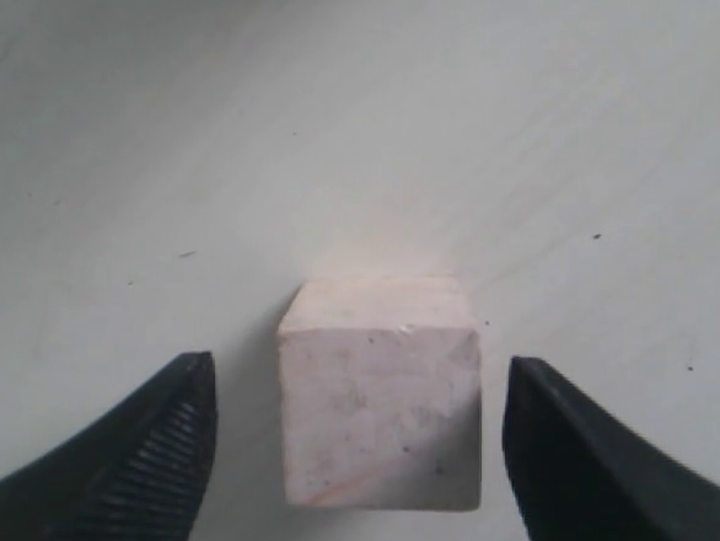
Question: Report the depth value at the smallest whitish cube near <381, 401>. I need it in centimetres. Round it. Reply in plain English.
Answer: The camera is 12 centimeters from the smallest whitish cube near <381, 401>.

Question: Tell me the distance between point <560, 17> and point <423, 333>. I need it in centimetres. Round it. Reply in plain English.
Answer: About 8 centimeters apart.

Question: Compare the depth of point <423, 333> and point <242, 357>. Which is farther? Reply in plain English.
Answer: Probably point <242, 357>.

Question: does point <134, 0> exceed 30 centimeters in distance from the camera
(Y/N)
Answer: N

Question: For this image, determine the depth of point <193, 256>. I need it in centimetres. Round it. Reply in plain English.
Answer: Looks like 16 centimeters.

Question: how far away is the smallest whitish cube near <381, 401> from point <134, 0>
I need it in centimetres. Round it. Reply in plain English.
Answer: Around 11 centimeters, point to point.

